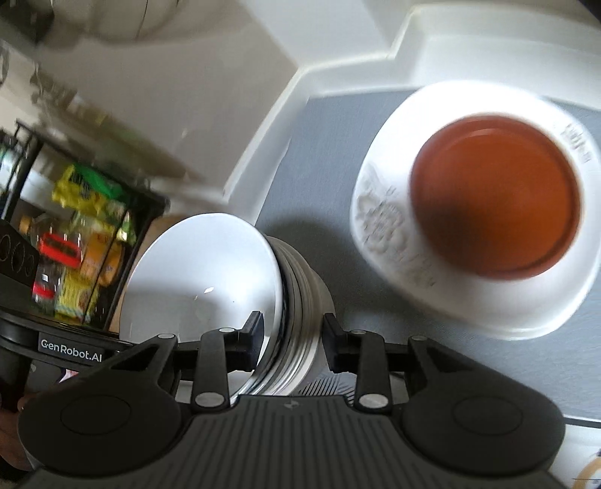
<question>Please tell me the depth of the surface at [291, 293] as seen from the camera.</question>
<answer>0.134 m</answer>
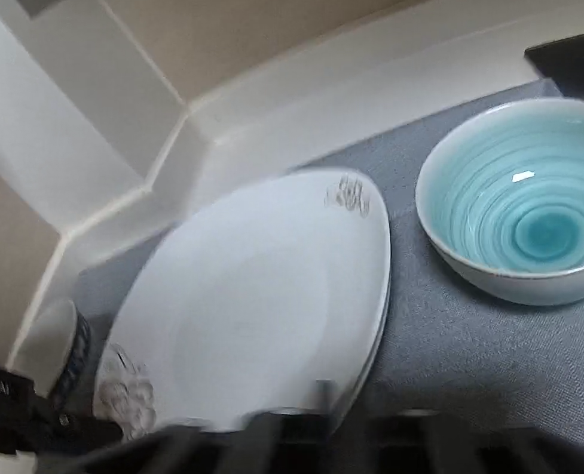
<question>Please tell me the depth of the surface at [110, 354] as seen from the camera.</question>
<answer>0.291 m</answer>
